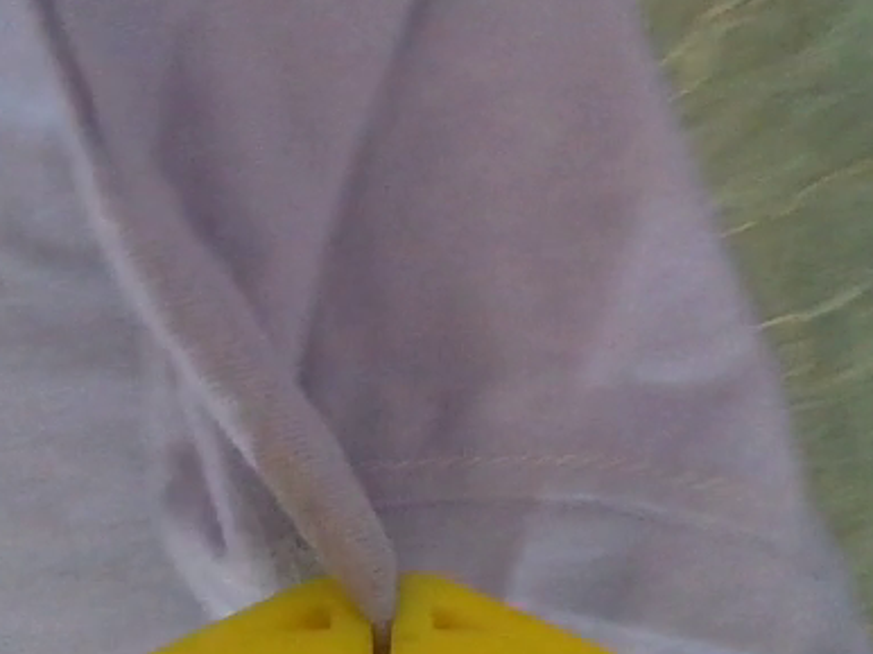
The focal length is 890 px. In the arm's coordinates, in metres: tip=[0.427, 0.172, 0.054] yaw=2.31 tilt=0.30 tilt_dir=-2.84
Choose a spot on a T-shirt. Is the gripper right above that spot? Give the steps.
T-shirt: at (270, 408)
Spot straight below the gripper: (364, 495)
Gap right in the picture ≈ -0.013 m
Gap up in the picture ≈ 0.016 m
Picture right, in the arm's axes = (cos(yaw), sin(yaw)) = (cos(2.31), sin(2.31)) = (-0.674, 0.739)
Picture up, in the arm's axes = (-sin(yaw), cos(yaw)) = (-0.739, -0.674)
Move = gap right × picture right + gap up × picture up = -0.013 × (-0.674, 0.739) + 0.016 × (-0.739, -0.674) = (-0.003, -0.020) m
New position = tip + move = (0.427, 0.172) + (-0.003, -0.020) = (0.424, 0.152) m
Distance to move = √((-0.003)² + (-0.020)²) = 0.02022 m
Lined up (within 0.02 m)? 0.02022 ≥ 0.02, so no
